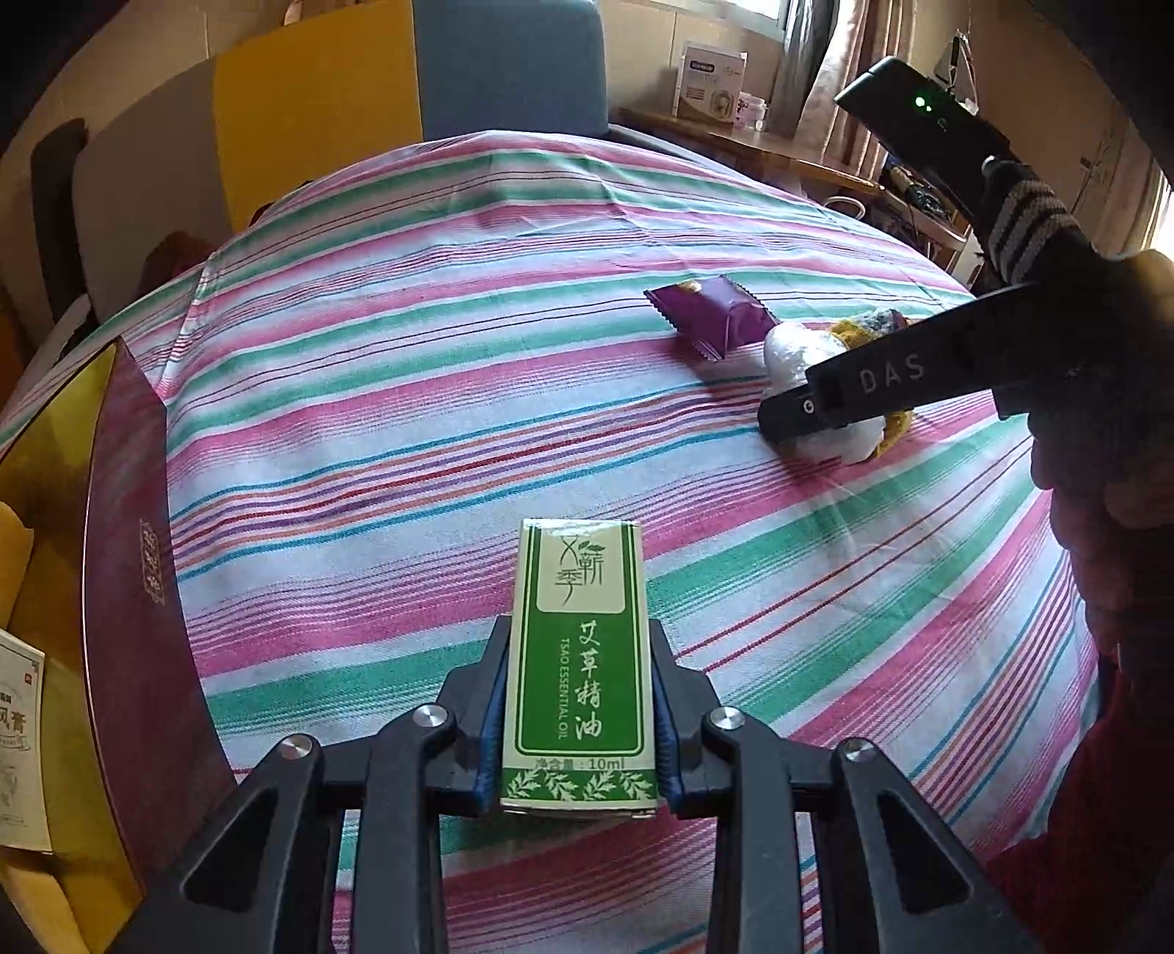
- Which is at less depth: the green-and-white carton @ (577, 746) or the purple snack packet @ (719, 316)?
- the green-and-white carton
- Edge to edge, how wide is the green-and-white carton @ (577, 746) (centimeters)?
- 2.9 centimeters
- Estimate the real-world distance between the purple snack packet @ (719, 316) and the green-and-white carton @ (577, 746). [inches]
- 7.5 inches
